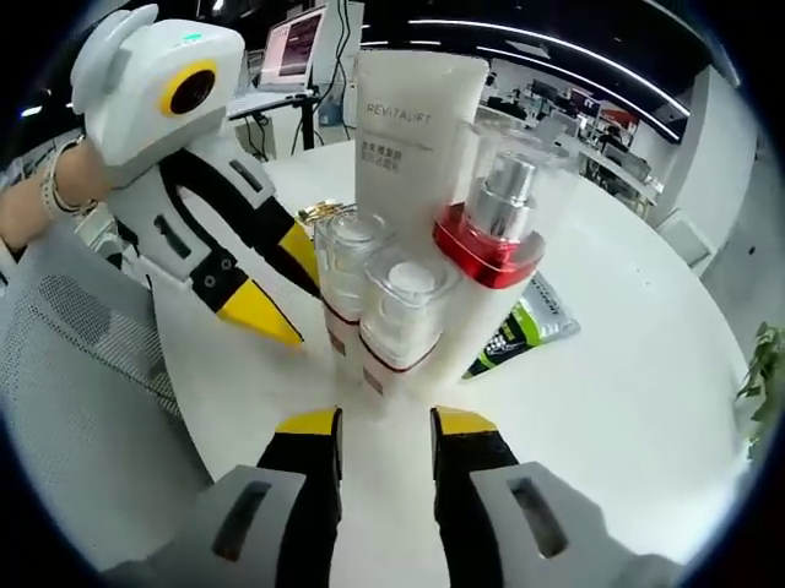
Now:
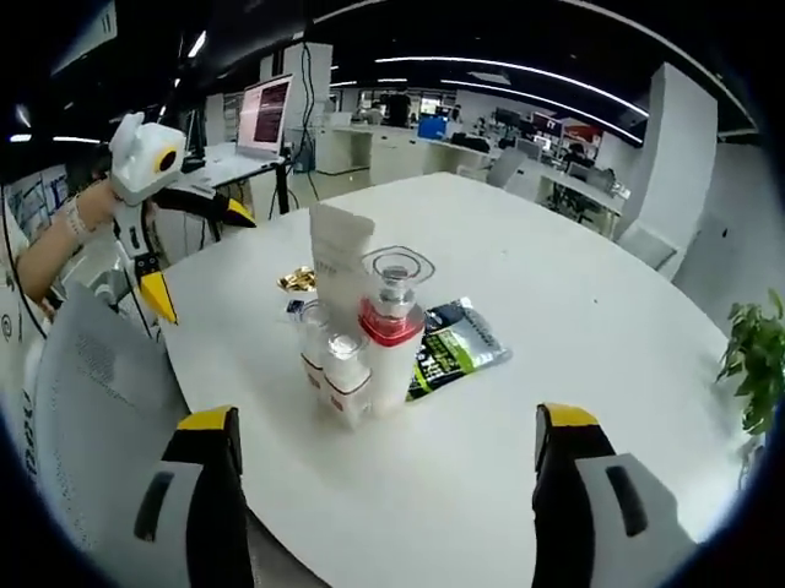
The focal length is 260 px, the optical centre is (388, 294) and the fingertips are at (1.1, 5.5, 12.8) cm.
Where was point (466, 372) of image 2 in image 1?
[531, 344]
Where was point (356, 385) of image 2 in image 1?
[416, 357]
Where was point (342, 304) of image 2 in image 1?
[403, 215]
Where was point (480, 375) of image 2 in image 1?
[543, 350]
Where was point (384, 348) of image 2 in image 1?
[485, 291]
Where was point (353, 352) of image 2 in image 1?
[429, 295]
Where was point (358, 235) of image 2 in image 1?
[456, 83]
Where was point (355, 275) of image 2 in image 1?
[437, 159]
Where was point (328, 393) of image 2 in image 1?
[359, 365]
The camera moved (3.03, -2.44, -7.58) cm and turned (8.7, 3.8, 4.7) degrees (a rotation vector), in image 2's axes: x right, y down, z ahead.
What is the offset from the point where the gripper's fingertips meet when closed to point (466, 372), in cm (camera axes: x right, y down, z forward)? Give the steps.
In image 1: (531, 344)
Lens distortion: too large to triangulate
Estimated depth ~ 28.1 cm
Right of the camera ~ 9.0 cm
Down from the camera ~ 9.0 cm
Offset = (right, down, depth) - fingertips = (9.0, 9.0, 28.1) - (1.1, 5.5, 12.8) = (7.9, 3.5, 15.3) cm
If I closed now, would that point be between the fingertips? no
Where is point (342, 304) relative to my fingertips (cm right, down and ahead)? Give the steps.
In image 1: (403, 215)
Lens distortion: small
Without the rotation = (403, 215) rotated by (-8.7, -3.8, -4.7) degrees = (381, 256)
Disparity in y = 256 - 304 = -48 px
Pixels from centre = 256 - 294 = -38 px
Depth = (focal length * move down - pixels from centre * move ahead) / disparity = (260 * (-2.44) - (-38) * (-7.58)) / (-48) = (-634.4 - 288.04) / (-48) = -922.44 / (-48) = 19.2 cm
Right of the camera = (x - centre x) * depth / focal length = (342 - 388) * 19.2 / 260 = -3.4 cm
Down from the camera = (y - centre y) * depth / focal length = (304 - 294) * 19.2 / 260 = 0.7 cm
Offset = (right, down, depth) - fingertips = (-3.4, 0.7, 19.2) - (1.1, 5.5, 12.8) = (-4.5, -4.8, 6.4) cm
If I closed now, would that point be between the fingertips? no
